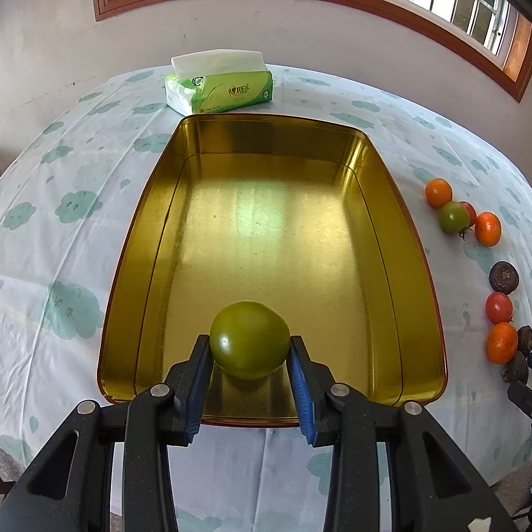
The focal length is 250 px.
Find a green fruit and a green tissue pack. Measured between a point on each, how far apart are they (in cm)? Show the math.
Green fruit: at (250, 337), depth ≈ 10.4 cm
Green tissue pack: at (214, 80), depth ≈ 24.3 cm
Offset across the image ≈ 27.7 cm
Depth offset = 24.3 − 10.4 = 13.9 cm
Distance = √(offset across the image² + depth offset²) = √(27.7² + 13.9²) = 31.0 cm
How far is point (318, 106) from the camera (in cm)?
31.7
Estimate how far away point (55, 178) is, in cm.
22.9
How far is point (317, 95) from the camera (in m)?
0.343
